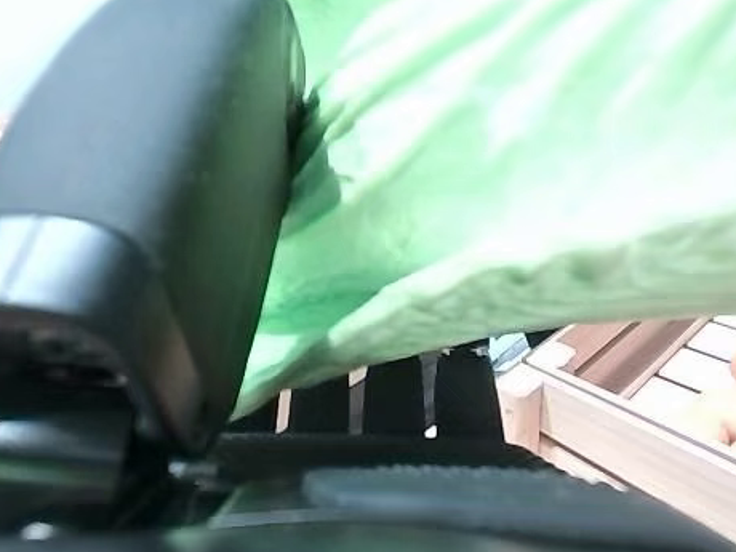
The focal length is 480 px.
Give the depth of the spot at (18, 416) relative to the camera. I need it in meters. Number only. 0.047
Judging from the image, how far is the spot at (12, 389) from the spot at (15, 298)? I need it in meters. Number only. 0.013
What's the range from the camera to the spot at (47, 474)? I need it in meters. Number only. 0.045
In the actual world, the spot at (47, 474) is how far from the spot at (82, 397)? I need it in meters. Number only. 0.008
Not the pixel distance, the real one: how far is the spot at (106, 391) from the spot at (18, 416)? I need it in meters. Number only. 0.008
